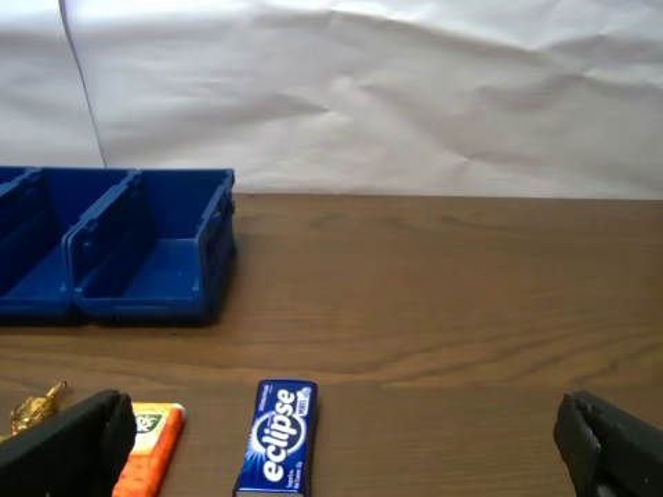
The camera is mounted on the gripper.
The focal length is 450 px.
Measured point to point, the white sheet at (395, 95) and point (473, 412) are 393 mm apart.
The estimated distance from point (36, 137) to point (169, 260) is 284 mm.
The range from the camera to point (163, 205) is 482 mm.
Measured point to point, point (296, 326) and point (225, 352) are 61 mm apart.
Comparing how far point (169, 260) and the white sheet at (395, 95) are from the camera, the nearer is point (169, 260).
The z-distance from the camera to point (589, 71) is 541 mm.
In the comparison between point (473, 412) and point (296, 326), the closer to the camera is point (473, 412).
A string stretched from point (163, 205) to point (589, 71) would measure 525 mm.
